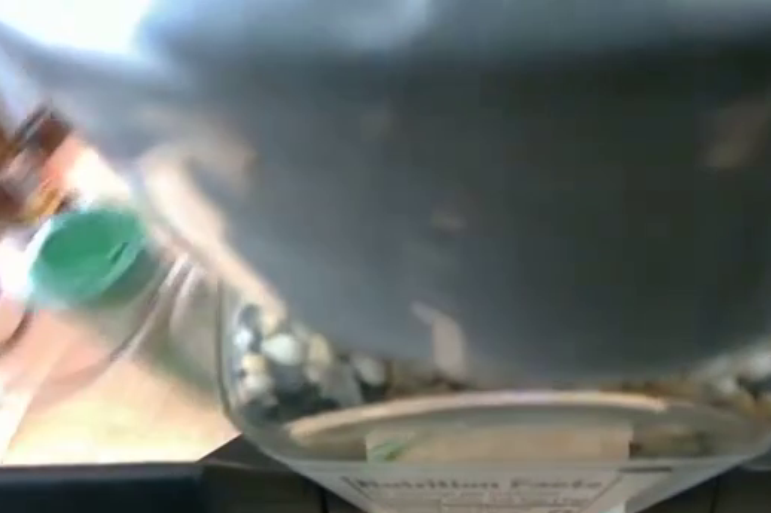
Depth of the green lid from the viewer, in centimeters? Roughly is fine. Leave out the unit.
16

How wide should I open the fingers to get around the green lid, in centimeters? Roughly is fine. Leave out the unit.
4

